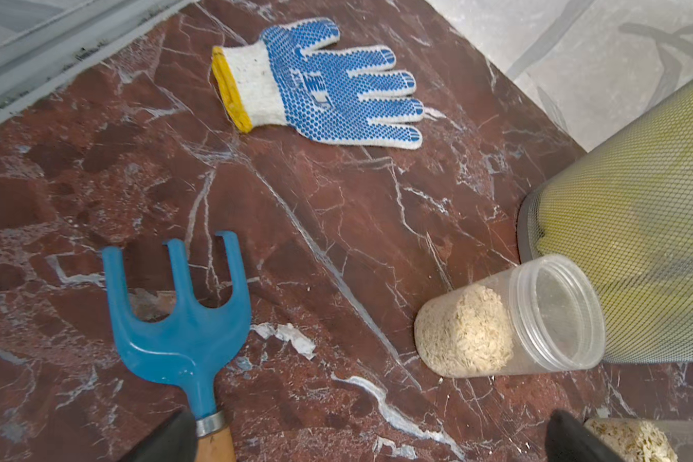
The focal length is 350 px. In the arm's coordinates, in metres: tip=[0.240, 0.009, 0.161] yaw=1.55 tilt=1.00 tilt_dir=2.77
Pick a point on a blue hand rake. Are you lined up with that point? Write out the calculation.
Blue hand rake: pixel (182, 322)
Spot straight below the gripper: (258, 417)
Gap right in the picture ≈ -0.054 m
Gap up in the picture ≈ 0.047 m
Picture right, in the arm's axes = (cos(yaw), sin(yaw)) = (cos(1.55), sin(1.55)) = (0.021, 1.000)
Picture up, in the arm's axes = (-sin(yaw), cos(yaw)) = (-1.000, 0.021)
Move = gap right × picture right + gap up × picture up = -0.054 × (0.021, 1.000) + 0.047 × (-1.000, 0.021) = (-0.048, -0.053) m
Goal = tip + move = (0.240, 0.009) + (-0.048, -0.053) = (0.192, -0.044) m
Distance to move = √((-0.048)² + (-0.053)²) = 0.072 m
Lined up (within 0.02 m)? 0.072 ≥ 0.02, so no
